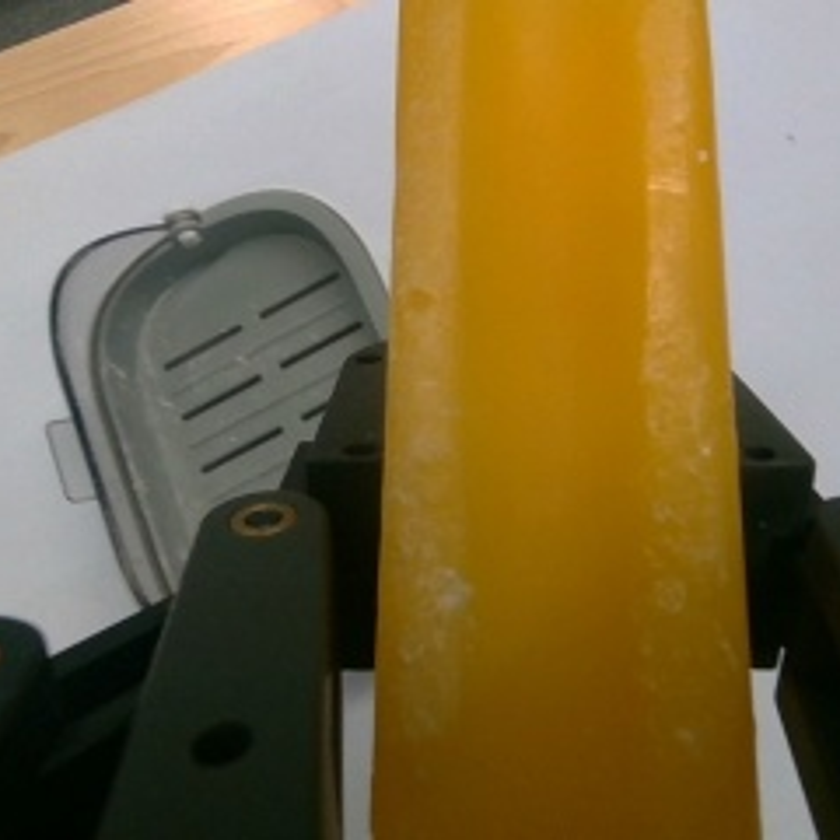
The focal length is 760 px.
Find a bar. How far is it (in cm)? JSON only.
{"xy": [561, 421], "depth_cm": 7.4}
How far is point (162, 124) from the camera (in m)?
0.27
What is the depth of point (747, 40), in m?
0.29
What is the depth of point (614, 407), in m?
0.07
